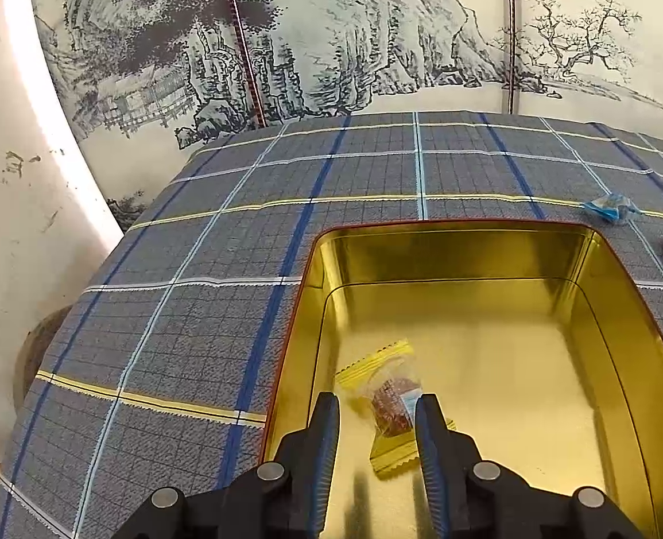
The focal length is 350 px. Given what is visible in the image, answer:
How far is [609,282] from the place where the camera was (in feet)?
0.512

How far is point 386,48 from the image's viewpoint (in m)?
0.551

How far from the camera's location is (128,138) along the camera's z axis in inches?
26.89

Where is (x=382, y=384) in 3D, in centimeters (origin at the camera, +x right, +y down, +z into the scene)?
(2.3, 5.3, 15.7)

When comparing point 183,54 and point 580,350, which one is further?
point 183,54

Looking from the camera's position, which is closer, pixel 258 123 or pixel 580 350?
pixel 580 350

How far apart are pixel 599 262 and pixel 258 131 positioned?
0.548 meters

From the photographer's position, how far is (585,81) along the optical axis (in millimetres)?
494

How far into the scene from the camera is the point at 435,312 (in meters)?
0.210

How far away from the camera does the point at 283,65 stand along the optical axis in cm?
58.6

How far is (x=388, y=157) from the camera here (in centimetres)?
39.1

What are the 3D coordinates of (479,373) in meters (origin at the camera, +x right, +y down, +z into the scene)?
(0.080, 0.055, 0.173)

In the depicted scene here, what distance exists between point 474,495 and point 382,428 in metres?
0.088

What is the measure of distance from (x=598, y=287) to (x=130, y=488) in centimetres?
30.4

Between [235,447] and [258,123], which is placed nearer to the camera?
[235,447]

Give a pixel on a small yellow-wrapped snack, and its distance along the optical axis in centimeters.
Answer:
(386, 401), 14.9 centimeters

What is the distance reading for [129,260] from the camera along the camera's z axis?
0.338 m

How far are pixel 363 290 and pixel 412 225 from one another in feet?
0.186
